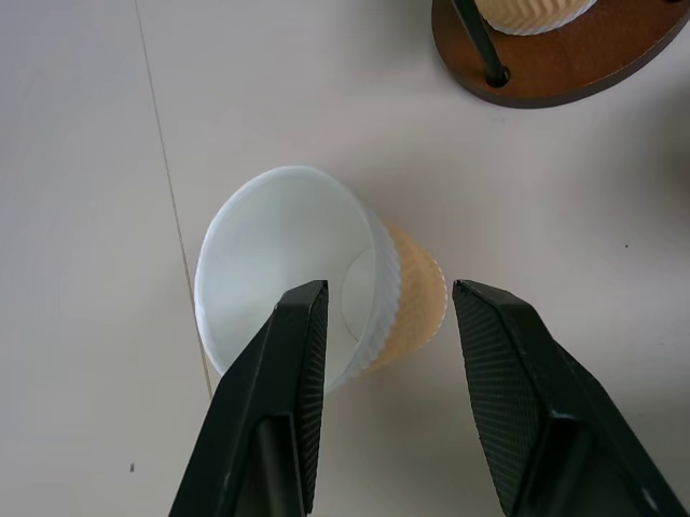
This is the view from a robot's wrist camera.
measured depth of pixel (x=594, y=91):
17.7 cm
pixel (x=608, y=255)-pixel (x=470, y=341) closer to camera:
Pixel (x=470, y=341)
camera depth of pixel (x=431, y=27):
21.1 cm
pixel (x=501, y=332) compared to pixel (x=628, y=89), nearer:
Pixel (x=501, y=332)
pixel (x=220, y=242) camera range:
15.6 cm
